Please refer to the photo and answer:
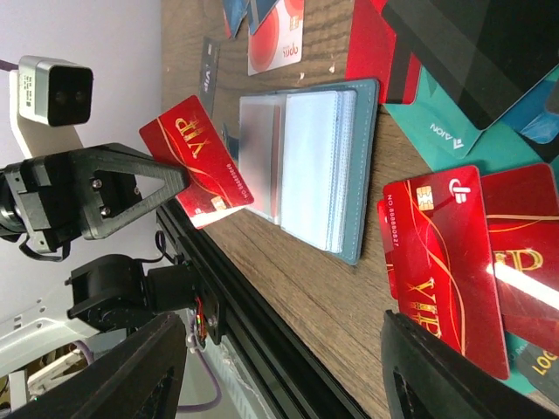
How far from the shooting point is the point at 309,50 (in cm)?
23.0

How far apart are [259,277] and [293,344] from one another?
7.0 cm

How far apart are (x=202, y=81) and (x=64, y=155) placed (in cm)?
22.5

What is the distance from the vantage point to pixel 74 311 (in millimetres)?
386

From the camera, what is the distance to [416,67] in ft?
0.52

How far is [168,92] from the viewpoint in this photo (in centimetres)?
56.6

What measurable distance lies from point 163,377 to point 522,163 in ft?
0.45

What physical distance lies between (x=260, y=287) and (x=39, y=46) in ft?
1.83

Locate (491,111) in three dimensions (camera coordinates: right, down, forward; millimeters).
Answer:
(82, -38, 130)

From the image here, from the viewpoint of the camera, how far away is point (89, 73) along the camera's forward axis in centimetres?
24.9

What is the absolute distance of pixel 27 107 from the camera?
22.6 cm

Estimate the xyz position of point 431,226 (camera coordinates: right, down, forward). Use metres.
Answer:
(0.071, 0.008, 0.157)

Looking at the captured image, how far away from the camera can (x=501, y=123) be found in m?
0.13

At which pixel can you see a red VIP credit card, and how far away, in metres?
(196, 161), 0.247 metres

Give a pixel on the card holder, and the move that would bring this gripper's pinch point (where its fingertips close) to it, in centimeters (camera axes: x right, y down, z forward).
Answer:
(362,175), offset (4.5, -5.3, 9.3)

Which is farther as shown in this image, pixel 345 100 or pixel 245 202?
pixel 245 202

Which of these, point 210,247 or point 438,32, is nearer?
point 438,32

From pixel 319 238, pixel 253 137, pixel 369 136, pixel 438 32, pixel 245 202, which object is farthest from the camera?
pixel 253 137

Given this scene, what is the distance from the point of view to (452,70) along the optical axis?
0.14 meters
